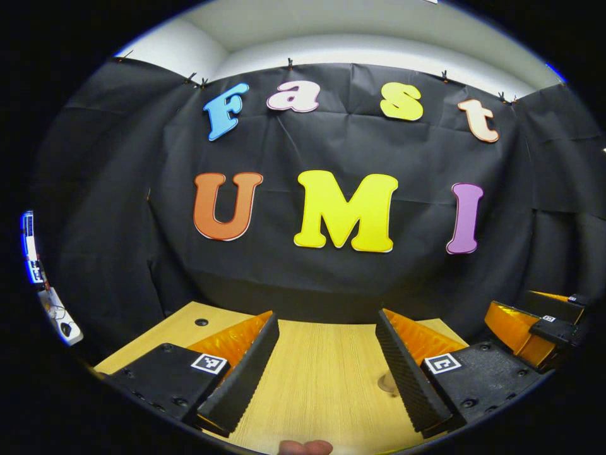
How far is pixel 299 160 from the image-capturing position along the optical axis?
50.3 cm

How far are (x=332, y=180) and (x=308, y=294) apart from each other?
0.353m

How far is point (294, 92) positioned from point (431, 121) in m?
0.425

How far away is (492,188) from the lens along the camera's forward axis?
39.2 cm

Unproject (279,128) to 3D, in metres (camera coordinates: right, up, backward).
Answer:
(-0.075, 0.320, -0.515)

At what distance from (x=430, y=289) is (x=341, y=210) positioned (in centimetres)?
37.7

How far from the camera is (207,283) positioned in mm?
585

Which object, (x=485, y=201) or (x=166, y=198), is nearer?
(x=485, y=201)

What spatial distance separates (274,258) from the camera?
1.765 ft

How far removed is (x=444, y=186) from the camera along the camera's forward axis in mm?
436

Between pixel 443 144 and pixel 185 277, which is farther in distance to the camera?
pixel 185 277

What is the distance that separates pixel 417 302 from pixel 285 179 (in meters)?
0.554

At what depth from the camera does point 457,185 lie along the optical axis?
427 mm

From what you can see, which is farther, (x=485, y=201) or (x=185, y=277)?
(x=185, y=277)

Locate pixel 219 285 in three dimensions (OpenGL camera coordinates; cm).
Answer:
(-26.7, -20.2, -57.8)

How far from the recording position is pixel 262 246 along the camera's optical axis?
54.3 cm

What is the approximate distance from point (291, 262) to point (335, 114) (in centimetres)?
48.5

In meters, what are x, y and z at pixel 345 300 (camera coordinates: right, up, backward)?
(0.115, -0.233, -0.523)

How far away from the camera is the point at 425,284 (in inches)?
19.03

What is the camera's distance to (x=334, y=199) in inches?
19.39

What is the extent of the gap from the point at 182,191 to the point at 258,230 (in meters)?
0.313
